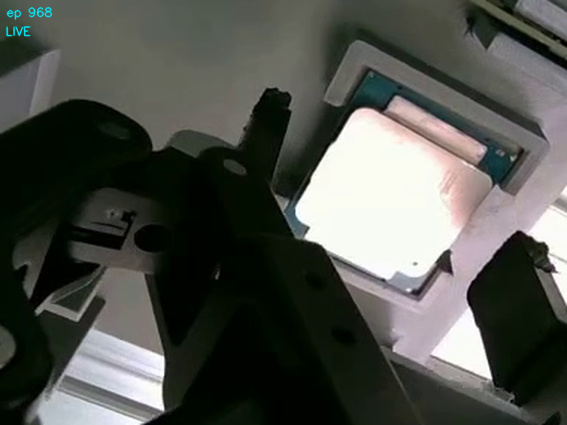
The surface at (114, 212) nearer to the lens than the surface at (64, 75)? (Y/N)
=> Y.
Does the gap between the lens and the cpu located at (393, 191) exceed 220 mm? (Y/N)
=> N.
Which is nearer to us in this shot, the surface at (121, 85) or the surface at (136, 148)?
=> The surface at (136, 148) is in front.
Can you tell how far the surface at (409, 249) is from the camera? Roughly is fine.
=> Depth: 164 mm.
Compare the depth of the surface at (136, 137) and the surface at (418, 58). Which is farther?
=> I think the surface at (418, 58).
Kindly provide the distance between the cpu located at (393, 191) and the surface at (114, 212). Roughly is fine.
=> Looks like 78 mm.
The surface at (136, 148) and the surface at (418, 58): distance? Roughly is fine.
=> Best guess: 82 mm.
